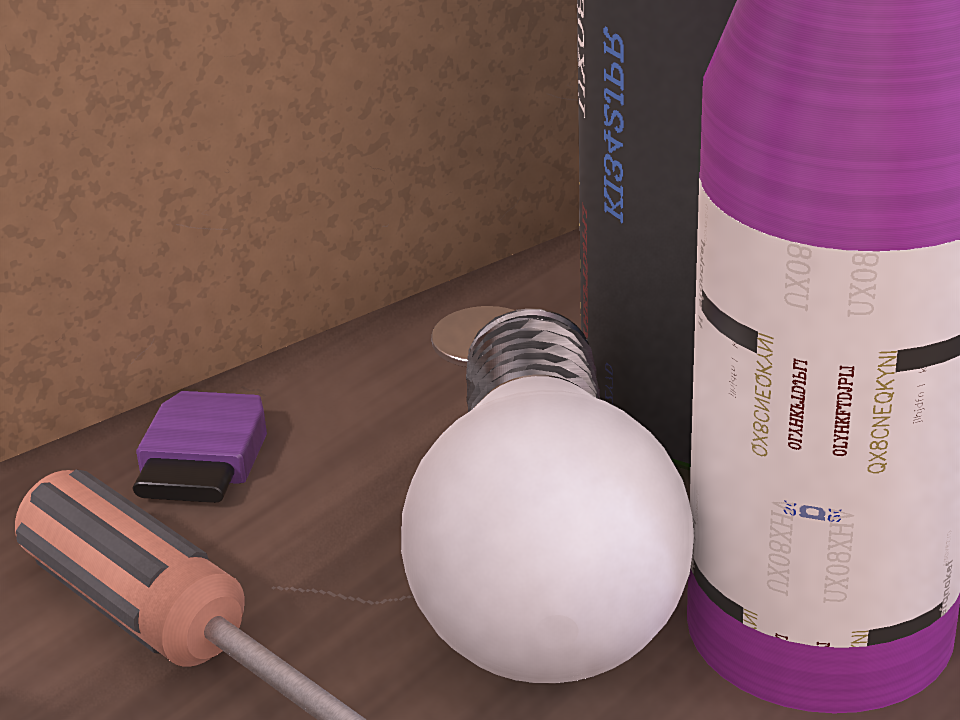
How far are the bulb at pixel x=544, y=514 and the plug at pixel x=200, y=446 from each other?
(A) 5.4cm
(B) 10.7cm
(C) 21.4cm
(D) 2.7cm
(B)
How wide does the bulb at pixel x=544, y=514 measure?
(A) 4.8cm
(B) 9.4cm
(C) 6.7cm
(A)
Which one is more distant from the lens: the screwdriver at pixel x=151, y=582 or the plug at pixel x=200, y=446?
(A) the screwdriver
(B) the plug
(B)
